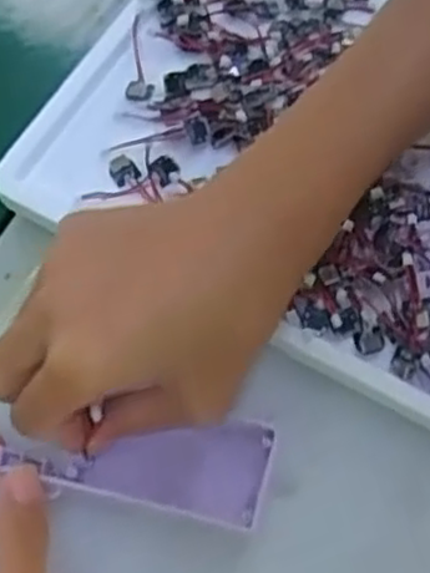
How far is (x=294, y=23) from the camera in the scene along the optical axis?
0.42 metres

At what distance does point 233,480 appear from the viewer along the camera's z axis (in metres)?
0.35

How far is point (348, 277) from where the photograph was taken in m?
0.36

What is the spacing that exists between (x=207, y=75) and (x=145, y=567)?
8.92 inches

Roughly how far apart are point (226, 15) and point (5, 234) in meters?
0.15

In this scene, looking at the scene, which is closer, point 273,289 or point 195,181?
point 273,289

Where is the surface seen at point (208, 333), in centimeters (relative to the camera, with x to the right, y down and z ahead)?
(-0.2, 1.6, 29.1)

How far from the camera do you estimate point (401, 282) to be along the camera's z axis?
14.15 inches

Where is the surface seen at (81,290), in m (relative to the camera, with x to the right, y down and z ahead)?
(-0.045, 0.001, 0.290)

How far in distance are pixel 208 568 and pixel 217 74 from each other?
0.23m

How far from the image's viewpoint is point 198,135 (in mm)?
392

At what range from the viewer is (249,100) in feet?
1.32

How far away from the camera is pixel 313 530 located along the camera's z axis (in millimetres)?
347

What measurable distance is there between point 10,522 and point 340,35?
270 mm

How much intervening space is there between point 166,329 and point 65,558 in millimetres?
118

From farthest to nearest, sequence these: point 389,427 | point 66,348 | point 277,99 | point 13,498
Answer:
1. point 277,99
2. point 389,427
3. point 13,498
4. point 66,348

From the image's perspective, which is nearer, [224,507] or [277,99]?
[224,507]

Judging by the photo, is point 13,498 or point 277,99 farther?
point 277,99

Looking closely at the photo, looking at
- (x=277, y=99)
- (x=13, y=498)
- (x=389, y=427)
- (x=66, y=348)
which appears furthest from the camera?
(x=277, y=99)

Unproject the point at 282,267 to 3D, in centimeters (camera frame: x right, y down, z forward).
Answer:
(2.4, -0.7, 30.1)

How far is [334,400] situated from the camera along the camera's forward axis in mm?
360

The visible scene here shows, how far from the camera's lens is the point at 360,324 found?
0.36 meters

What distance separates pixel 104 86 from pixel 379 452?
0.710ft
